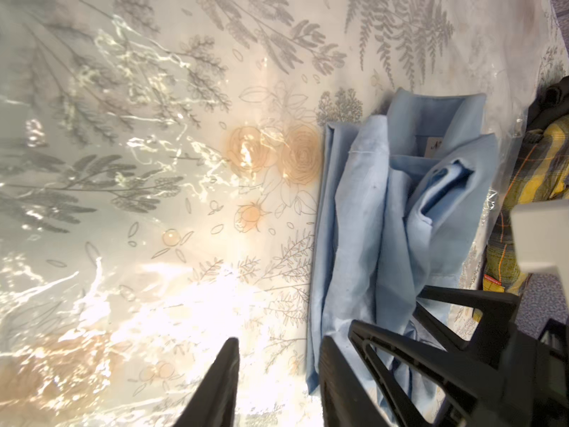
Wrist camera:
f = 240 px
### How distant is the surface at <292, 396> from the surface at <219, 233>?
15.8 cm

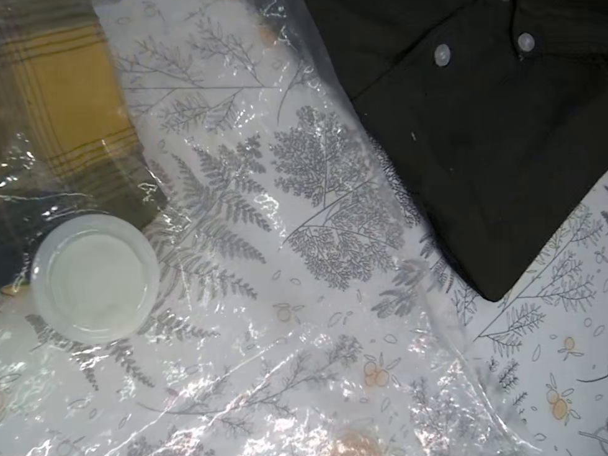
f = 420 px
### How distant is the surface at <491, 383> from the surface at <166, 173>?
23.5 cm

